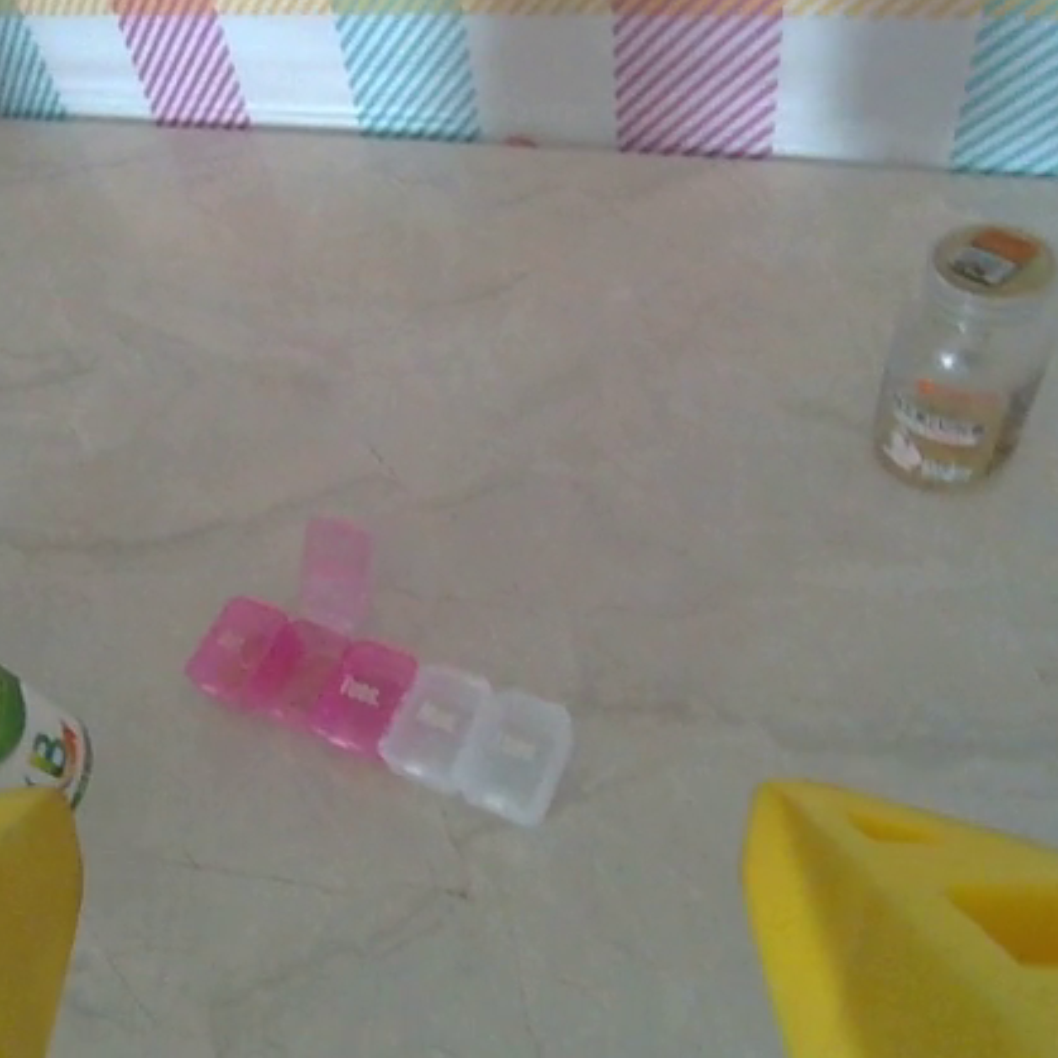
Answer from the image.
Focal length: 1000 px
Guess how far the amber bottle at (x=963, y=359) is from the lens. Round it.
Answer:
34 cm
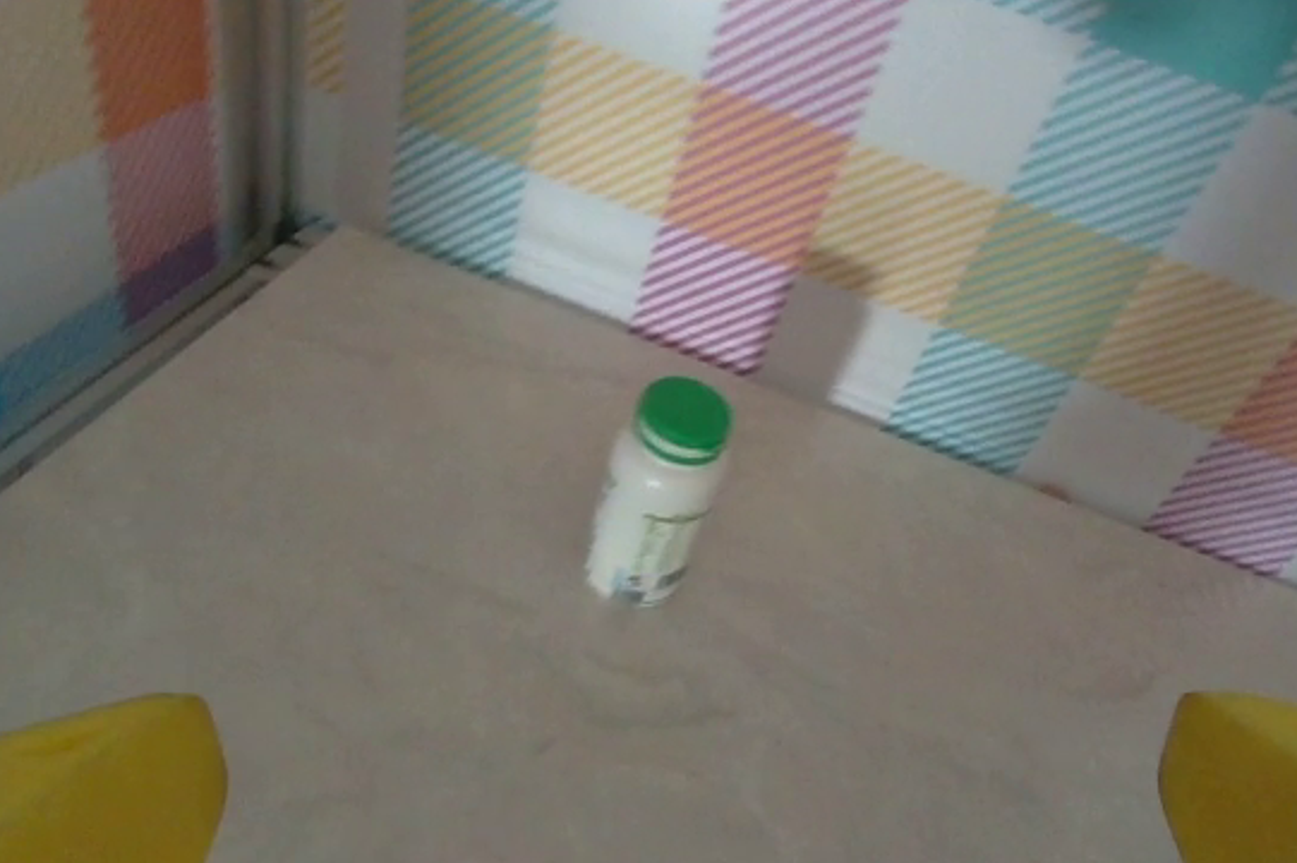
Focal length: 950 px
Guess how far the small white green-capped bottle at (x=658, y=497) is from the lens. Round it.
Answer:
39 cm
